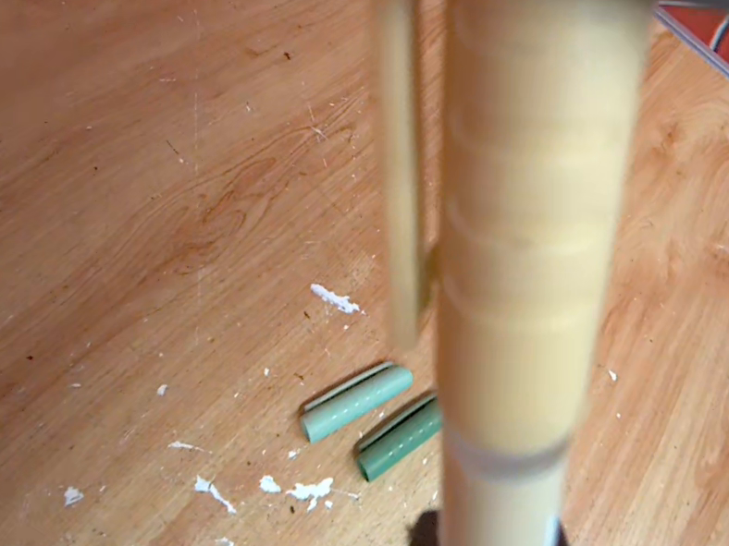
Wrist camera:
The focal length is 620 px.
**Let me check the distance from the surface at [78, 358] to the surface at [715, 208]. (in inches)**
16.0 in

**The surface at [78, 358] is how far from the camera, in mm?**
327 mm

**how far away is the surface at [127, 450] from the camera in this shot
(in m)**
0.316 m

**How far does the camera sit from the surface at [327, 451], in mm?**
326 mm

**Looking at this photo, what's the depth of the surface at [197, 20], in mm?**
411 mm

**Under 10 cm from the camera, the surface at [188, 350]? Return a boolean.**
false

